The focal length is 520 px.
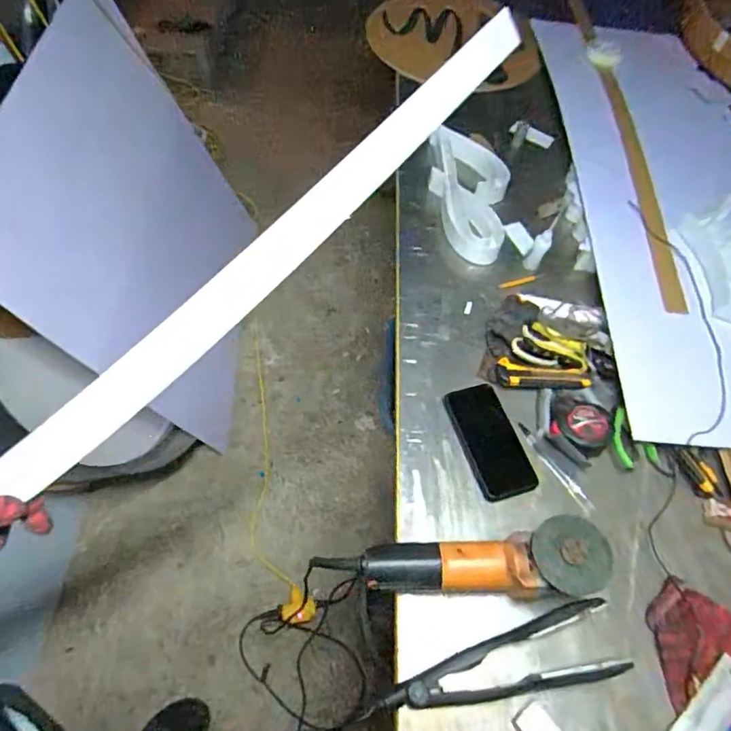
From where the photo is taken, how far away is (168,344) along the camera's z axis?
1.339 feet

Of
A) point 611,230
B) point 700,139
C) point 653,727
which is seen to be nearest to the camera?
point 653,727

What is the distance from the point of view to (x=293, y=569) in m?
1.31

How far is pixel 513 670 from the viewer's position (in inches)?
23.36

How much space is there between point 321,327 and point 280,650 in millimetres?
955

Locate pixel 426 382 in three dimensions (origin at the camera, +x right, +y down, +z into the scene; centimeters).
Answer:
(9.3, 2.6, 78.9)

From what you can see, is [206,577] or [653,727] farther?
[206,577]

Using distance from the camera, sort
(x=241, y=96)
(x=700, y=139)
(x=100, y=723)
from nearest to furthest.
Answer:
(x=100, y=723), (x=700, y=139), (x=241, y=96)

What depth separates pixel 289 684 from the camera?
1.19 metres

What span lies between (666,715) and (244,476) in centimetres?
110.3

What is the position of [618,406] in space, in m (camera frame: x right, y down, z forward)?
(0.378, 0.061, 0.776)

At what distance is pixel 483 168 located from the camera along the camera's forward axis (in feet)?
3.34

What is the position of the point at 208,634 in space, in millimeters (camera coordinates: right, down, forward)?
(-369, 635, 1223)

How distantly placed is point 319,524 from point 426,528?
29.78 inches

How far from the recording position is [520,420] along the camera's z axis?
771 mm

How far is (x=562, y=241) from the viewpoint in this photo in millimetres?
1009

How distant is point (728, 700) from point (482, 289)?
63.9 centimetres

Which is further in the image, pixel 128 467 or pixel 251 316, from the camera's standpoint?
pixel 251 316

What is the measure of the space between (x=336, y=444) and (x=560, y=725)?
988 millimetres

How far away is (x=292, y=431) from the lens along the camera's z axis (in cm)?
152.0

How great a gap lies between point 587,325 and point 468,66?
481mm

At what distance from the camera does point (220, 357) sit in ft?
5.21
